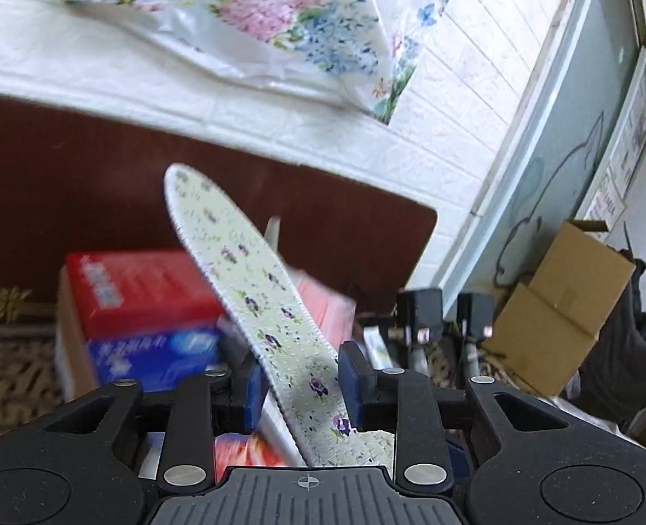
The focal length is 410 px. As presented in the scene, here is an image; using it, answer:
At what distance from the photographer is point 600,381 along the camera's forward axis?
64.91 inches

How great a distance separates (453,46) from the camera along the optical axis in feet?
2.01

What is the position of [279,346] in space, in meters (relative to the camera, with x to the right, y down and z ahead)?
(-0.016, 0.031, 0.147)

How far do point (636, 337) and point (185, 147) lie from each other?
2105mm

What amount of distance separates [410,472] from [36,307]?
1.544 ft

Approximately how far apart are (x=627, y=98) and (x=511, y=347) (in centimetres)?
122.3

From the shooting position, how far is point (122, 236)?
41.6 cm

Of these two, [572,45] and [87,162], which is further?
[572,45]

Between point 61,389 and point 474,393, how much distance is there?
389 mm

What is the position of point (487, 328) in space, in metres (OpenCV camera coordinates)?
(0.294, 0.117, 0.684)

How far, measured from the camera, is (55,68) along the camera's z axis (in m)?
0.29

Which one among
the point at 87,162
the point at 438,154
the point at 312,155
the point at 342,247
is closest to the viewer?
the point at 87,162

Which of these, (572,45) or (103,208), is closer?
(103,208)

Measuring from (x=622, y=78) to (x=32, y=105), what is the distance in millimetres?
1891

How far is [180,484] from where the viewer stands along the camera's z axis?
0.06 m

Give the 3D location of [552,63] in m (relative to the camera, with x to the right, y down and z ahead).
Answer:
(0.574, -0.486, 0.809)

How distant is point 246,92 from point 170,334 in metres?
0.30

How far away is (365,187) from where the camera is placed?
60.4cm

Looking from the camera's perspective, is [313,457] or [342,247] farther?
[342,247]

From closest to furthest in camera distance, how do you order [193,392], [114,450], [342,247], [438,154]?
[114,450], [193,392], [342,247], [438,154]

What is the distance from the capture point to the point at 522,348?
130.3 cm

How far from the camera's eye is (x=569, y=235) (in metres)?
1.22

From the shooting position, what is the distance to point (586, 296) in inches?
45.95
